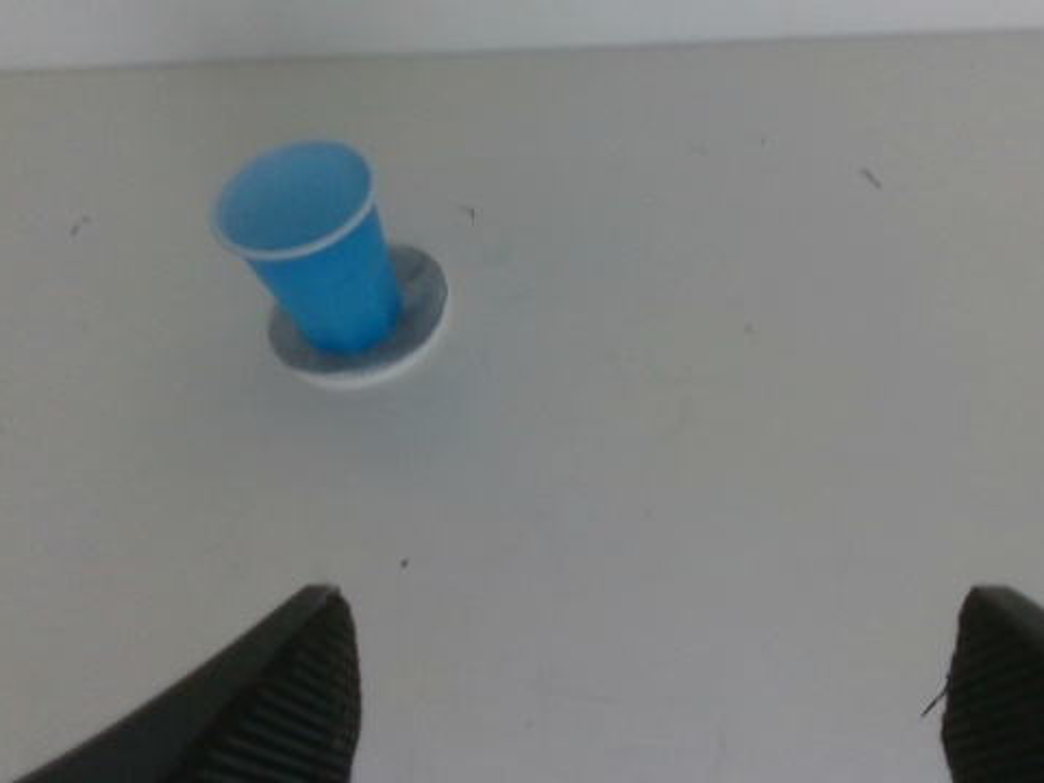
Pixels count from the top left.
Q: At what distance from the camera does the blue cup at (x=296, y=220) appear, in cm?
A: 43.1 cm
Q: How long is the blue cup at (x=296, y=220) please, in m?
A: 0.093 m
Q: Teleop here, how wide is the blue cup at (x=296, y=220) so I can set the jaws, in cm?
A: 5.7 cm
